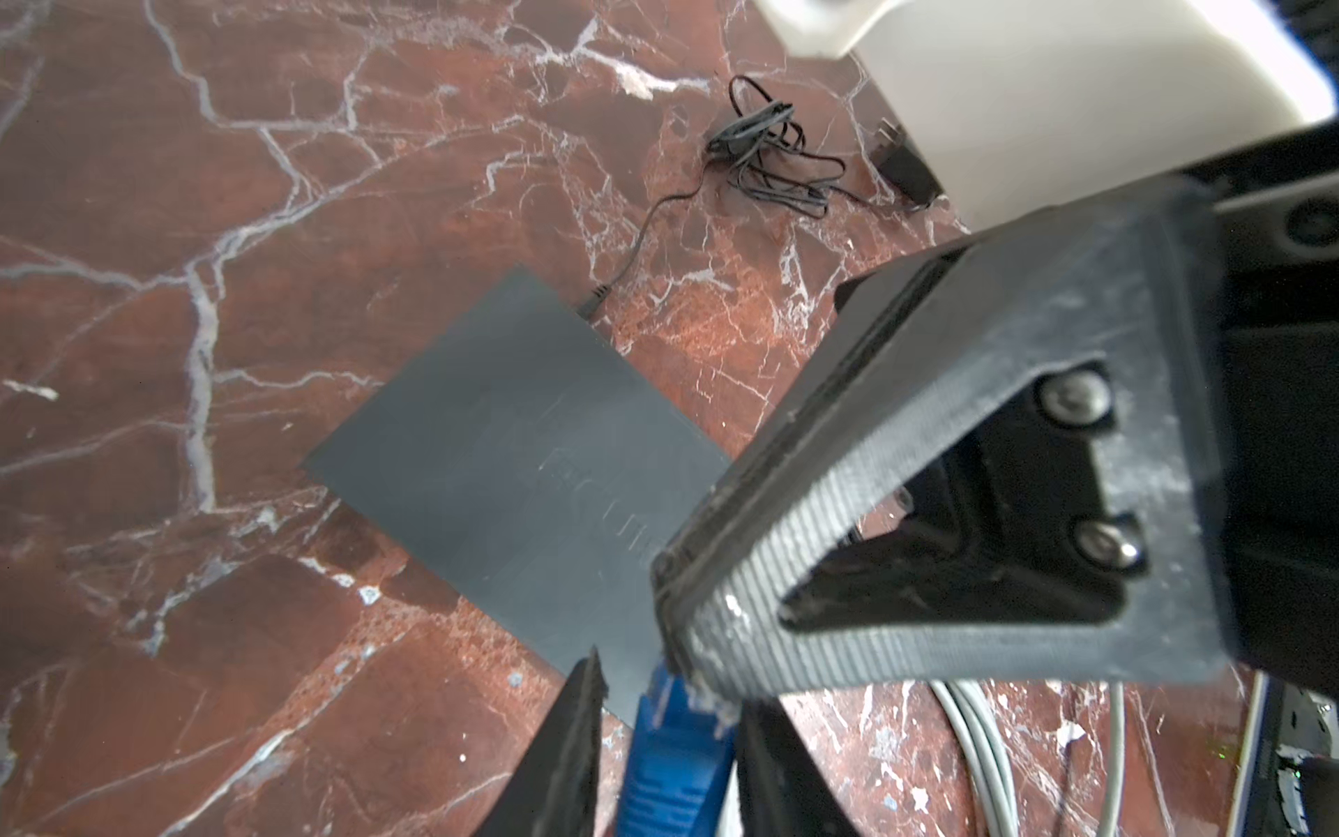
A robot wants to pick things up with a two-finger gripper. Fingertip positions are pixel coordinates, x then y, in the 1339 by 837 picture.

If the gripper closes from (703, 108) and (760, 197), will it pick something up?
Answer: Yes

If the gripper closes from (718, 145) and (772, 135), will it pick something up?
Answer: No

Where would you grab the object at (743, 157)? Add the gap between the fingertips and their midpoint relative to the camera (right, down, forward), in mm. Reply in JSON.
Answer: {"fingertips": [[732, 114], [768, 169]], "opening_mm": 39, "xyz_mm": [53, -161, 294]}

